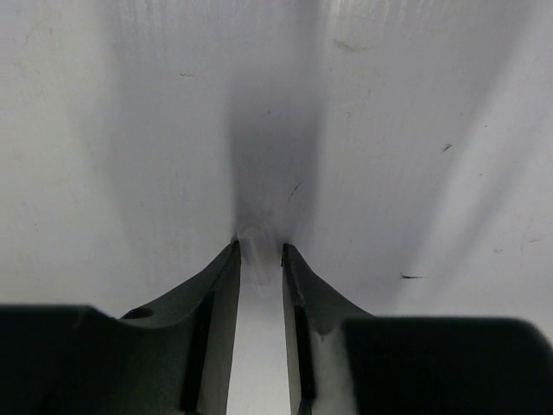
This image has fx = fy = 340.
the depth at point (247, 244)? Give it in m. Around 0.148 meters.
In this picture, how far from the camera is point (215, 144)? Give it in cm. Somewhere near 11.9 centimeters.
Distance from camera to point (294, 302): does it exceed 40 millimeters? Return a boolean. True
